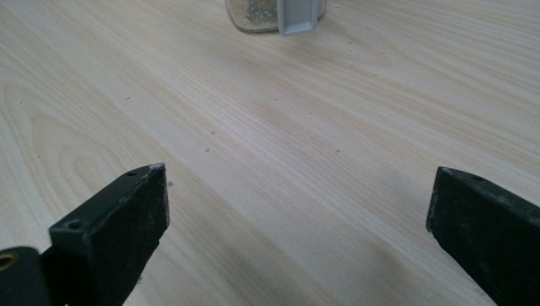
Q1. Identify whichever of the point at (391,144) and the point at (254,72) lies farther from the camera. Reply in plain English.
A1. As for the point at (391,144) and the point at (254,72), the farther away is the point at (254,72).

Q2. Work out how far the point at (375,167) is from the camera's viewpoint. Reply in plain English.
A2. The point at (375,167) is at a depth of 134 millimeters.

Q3. For this image, determine the depth of the point at (180,106). Reply in plain English.
A3. Along the camera's viewing axis, the point at (180,106) is 164 millimeters out.

Q4. Tell me the distance between the camera and the point at (362,160). Reply in plain English.
A4. The distance from the camera to the point at (362,160) is 136 millimeters.

Q5. For this image, is the point at (447,185) less than 200 millimeters away from the camera?
A5. yes

Q6. Give the 3D distance separating the point at (180,106) and the point at (362,160). Reply in plain English.
A6. The straight-line distance between the point at (180,106) and the point at (362,160) is 107 millimeters.

